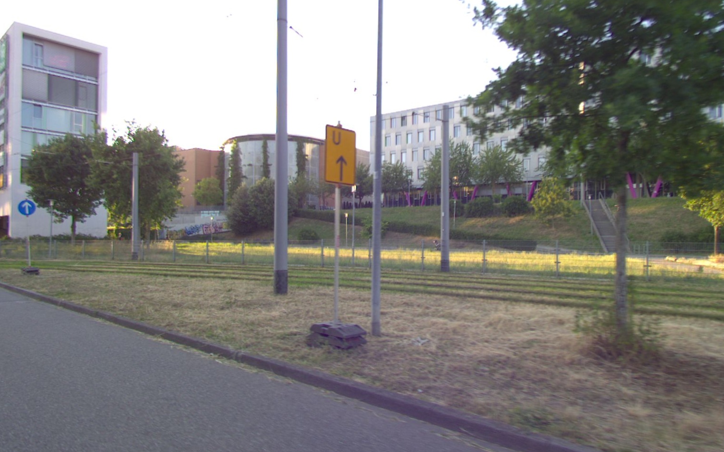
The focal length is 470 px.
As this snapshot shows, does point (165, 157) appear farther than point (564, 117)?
Yes

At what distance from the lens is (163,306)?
9790 millimetres

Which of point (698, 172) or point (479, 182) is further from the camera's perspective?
point (479, 182)

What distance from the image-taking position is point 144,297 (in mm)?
11165

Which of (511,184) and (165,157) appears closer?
(165,157)

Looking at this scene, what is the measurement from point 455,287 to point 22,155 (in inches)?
2352

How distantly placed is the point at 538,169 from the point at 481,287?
59533 millimetres

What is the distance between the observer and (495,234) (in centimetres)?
5756

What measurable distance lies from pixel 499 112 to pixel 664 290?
8.83m

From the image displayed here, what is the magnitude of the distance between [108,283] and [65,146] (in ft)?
118

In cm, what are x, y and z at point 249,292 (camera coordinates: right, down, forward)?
(-277, 160, 1176)

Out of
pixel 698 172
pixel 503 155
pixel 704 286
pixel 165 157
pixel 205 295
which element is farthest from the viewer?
pixel 503 155

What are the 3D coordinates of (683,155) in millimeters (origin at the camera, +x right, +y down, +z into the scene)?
(3646, -781, 5312)

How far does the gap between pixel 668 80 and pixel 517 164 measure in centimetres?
7235

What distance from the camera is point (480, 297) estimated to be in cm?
1035

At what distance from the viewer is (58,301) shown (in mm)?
11201

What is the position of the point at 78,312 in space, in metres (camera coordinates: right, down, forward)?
(-5.94, 1.76, 10.03)

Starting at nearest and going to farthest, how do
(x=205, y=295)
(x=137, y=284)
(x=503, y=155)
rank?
(x=205, y=295) < (x=137, y=284) < (x=503, y=155)

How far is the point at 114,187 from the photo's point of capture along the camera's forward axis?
33.2 meters

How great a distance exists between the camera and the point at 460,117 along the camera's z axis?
5.42 m

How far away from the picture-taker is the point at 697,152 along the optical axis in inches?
227

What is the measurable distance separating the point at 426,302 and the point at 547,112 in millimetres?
4869

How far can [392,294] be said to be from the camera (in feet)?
36.0
